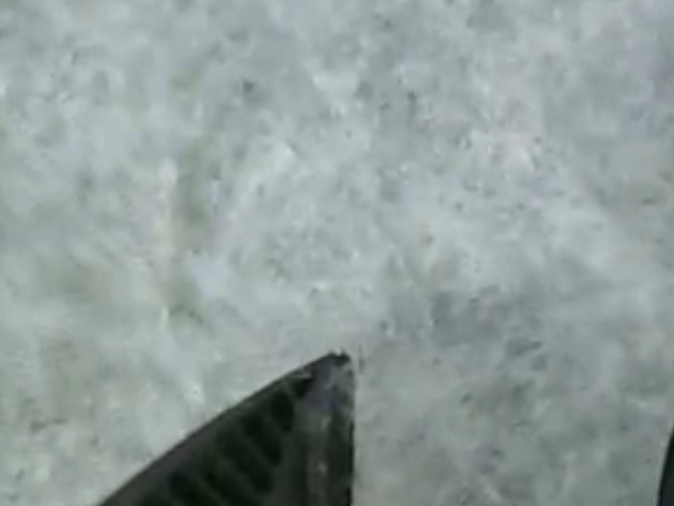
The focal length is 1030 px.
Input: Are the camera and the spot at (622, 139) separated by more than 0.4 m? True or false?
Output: false
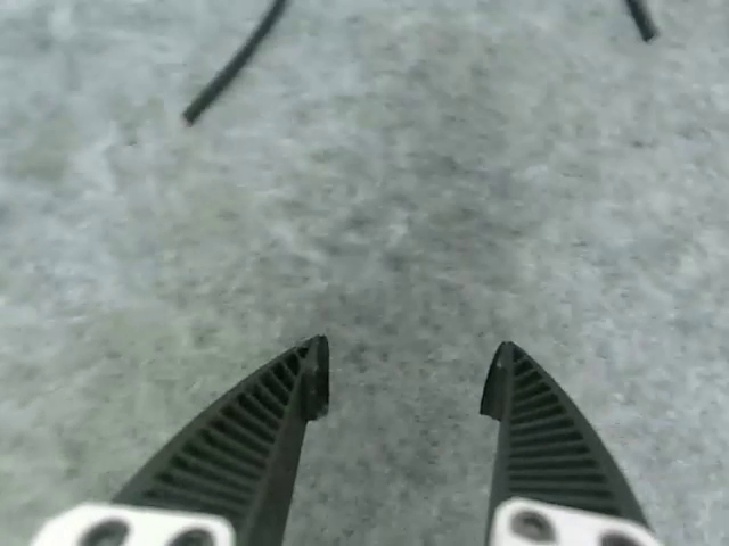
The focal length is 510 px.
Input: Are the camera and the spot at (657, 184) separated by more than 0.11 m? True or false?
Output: true
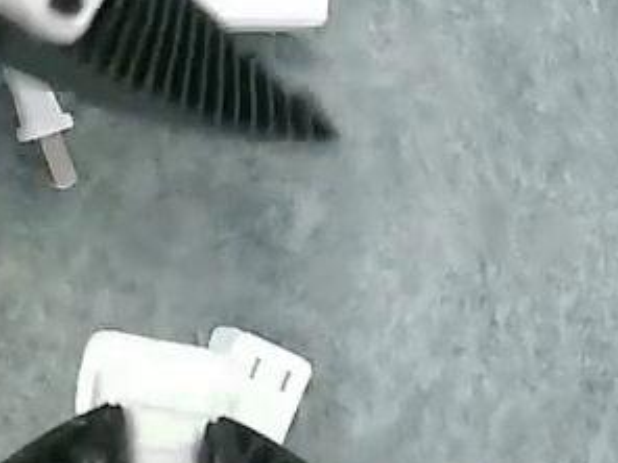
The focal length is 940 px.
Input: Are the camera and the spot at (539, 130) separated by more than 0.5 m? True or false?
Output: false
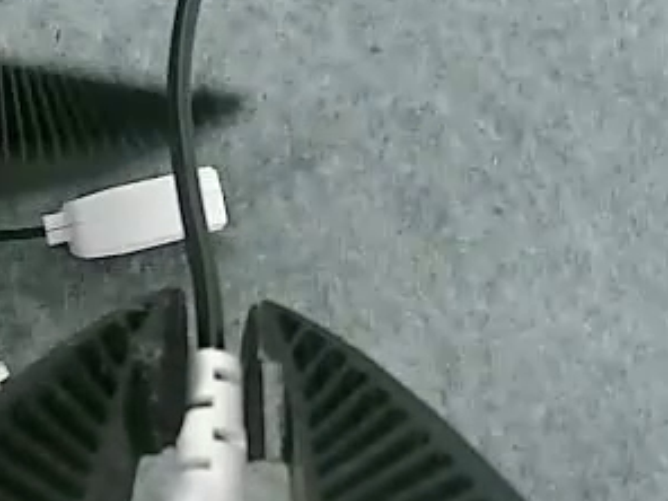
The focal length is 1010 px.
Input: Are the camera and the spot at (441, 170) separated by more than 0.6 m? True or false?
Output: false
